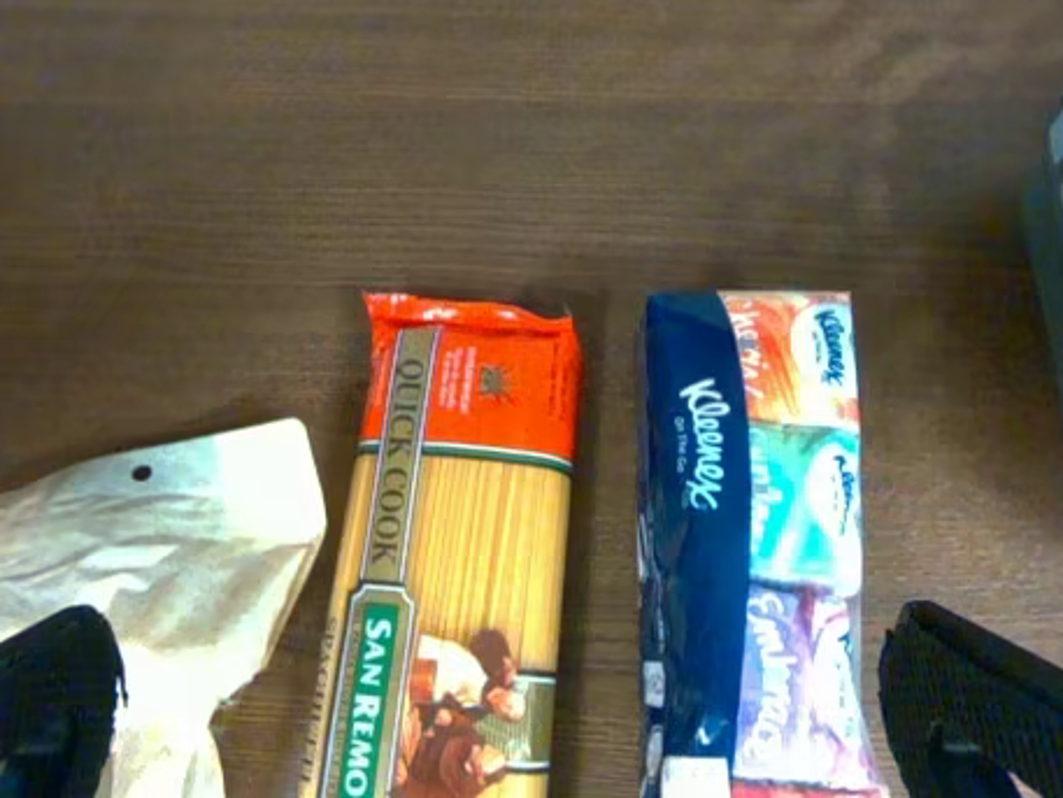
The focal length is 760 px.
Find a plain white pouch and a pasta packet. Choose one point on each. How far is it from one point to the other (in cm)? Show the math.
Plain white pouch: at (166, 533), depth ~ 28.9 cm
Pasta packet: at (445, 603), depth ~ 26.5 cm
Offset across the image ~ 11.1 cm
Depth offset = 28.9 - 26.5 = 2.4 cm
Distance = sqrt(offset across the image**2 + depth offset**2) = sqrt(11.1**2 + 2.4**2) = 11.4 cm
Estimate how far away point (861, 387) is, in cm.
31.7
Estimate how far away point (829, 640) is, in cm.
22.2
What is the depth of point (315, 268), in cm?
35.7
